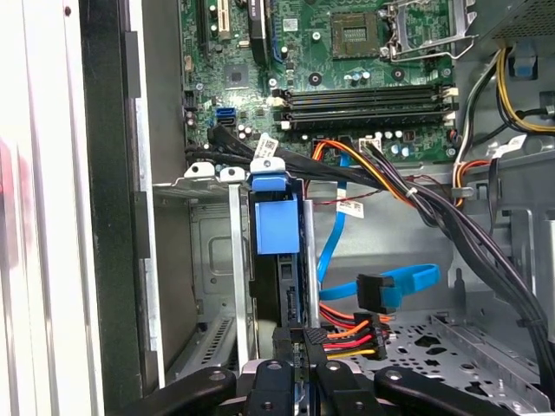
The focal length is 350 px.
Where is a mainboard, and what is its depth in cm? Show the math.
Pixel: (297, 71)
Opposite edges: (183, 78), (453, 82)
Apparent span = sqrt((453 - 183)^2 + (82 - 78)^2) = 270 px
True span: about 24.5 cm
Distance = focal length * true span / apparent span = 350 * 24.5 / 270 = 31.8 cm
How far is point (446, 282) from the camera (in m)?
0.33
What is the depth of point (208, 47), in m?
0.31
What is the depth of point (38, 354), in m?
0.34
